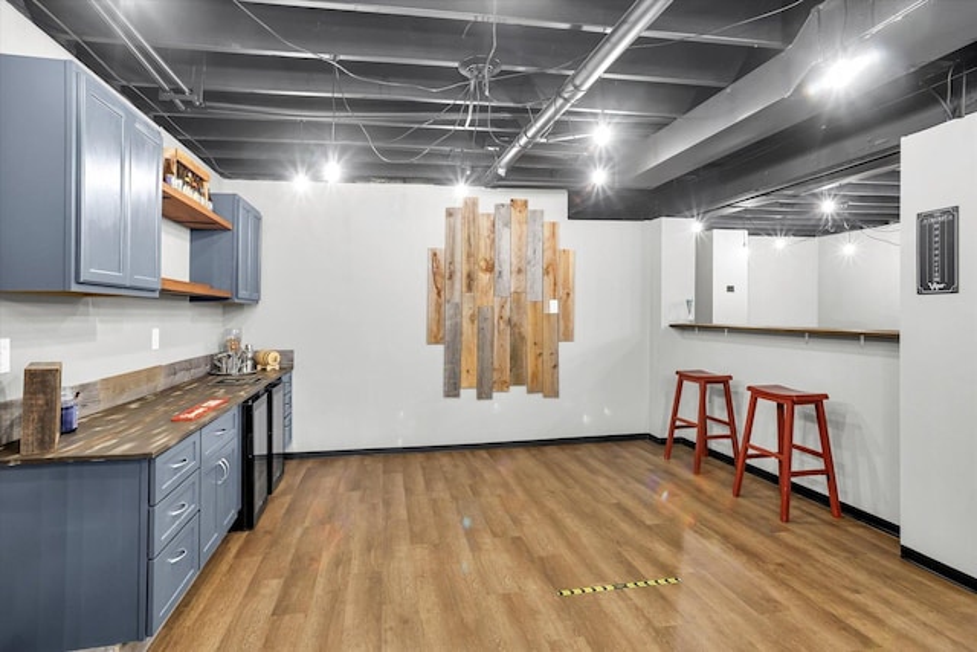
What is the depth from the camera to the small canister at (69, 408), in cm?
217.3
